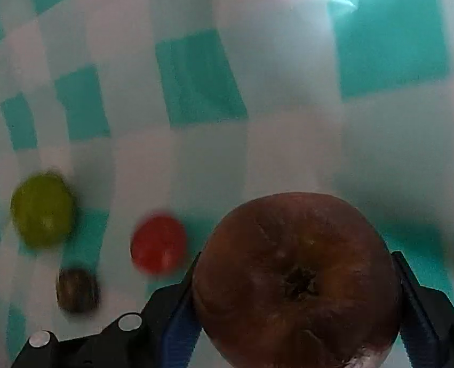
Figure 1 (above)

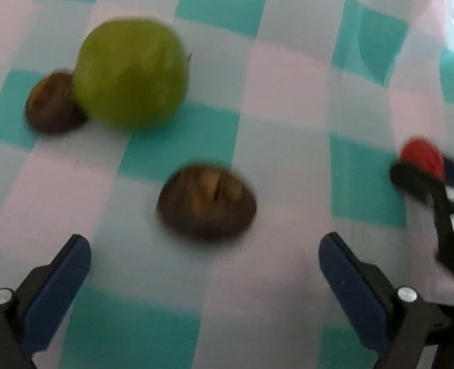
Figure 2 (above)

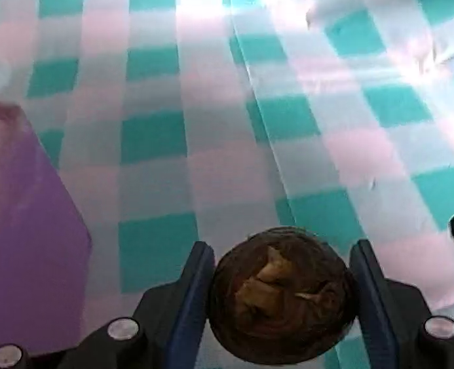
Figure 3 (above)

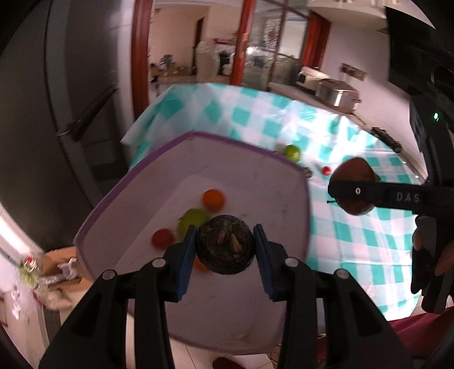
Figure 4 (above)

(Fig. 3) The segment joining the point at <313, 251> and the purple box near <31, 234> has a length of 14.8 cm.
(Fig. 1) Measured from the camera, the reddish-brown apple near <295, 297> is 7.3 cm away.
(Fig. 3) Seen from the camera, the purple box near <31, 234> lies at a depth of 18.8 cm.
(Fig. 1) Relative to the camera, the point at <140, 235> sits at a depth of 16.5 cm.
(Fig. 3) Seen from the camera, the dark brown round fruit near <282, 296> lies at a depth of 9.7 cm.
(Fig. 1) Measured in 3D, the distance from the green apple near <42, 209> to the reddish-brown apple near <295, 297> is 22.0 cm.
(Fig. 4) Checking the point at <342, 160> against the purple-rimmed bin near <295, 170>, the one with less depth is the purple-rimmed bin near <295, 170>.
